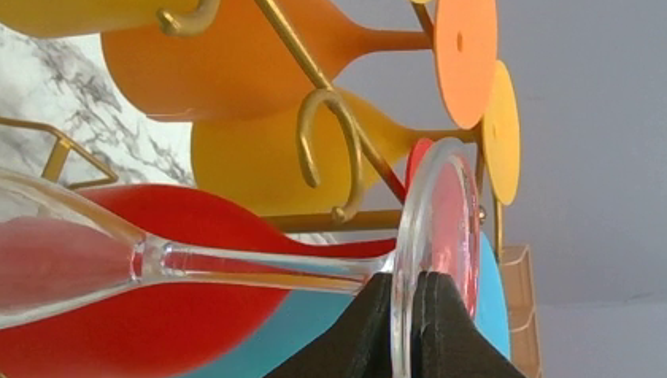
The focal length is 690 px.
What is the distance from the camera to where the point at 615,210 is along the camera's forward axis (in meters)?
0.812

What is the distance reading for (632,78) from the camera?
61.2 cm

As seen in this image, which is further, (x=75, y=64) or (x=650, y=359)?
(x=650, y=359)

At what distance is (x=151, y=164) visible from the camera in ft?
2.099

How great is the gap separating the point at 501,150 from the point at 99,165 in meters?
0.351

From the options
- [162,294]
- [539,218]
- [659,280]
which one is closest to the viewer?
[162,294]

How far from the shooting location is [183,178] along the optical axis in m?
0.681

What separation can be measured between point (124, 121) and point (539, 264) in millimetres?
615

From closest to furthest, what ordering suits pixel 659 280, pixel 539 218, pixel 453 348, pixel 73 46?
pixel 453 348, pixel 73 46, pixel 539 218, pixel 659 280

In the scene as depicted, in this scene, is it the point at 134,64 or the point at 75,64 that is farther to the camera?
the point at 75,64

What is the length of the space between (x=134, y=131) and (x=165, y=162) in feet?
0.154

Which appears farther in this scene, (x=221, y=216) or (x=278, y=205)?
(x=278, y=205)

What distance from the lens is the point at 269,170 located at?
1.206 feet

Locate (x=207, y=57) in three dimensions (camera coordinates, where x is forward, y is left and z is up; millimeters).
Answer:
(321, 55, 59)

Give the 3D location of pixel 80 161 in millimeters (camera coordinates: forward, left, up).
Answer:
(566, 193, 21)

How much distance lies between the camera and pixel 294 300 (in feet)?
1.057

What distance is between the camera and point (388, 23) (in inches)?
24.51

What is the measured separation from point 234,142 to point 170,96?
0.157ft

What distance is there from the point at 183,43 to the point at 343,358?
0.820 feet

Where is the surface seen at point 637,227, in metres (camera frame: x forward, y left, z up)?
(0.837, -0.391, -0.050)

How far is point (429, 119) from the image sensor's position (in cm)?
72.9

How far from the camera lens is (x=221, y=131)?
379 millimetres

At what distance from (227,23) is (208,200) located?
0.279 feet
